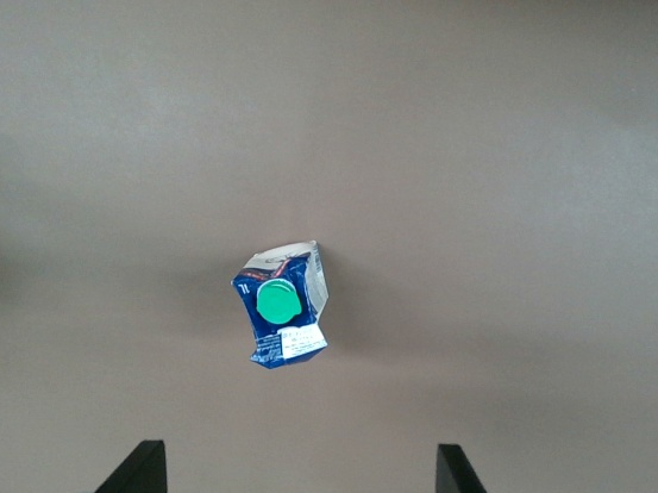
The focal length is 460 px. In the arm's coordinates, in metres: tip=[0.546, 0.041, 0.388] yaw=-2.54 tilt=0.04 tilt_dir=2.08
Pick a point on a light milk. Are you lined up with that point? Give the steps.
Light milk: pixel (282, 307)
Going straight down, the gripper lands at: (320, 325)
Error right in the picture ≈ -0.028 m
Error up in the picture ≈ 0.016 m
Picture right, in the arm's axes = (cos(yaw), sin(yaw)) = (cos(-2.54), sin(-2.54)) = (-0.824, -0.566)
Picture up, in the arm's axes = (-sin(yaw), cos(yaw)) = (0.566, -0.824)
Move = error right × picture right + error up × picture up = -0.028 × (-0.824, -0.566) + 0.016 × (0.566, -0.824) = (0.032, 0.003) m
Goal = tip + move = (0.546, 0.041) + (0.032, 0.003) = (0.578, 0.044) m
Distance to move = √(0.032² + 0.003²) = 0.032 m
Lined up (within 0.02 m)? 0.032 ≥ 0.02, so no
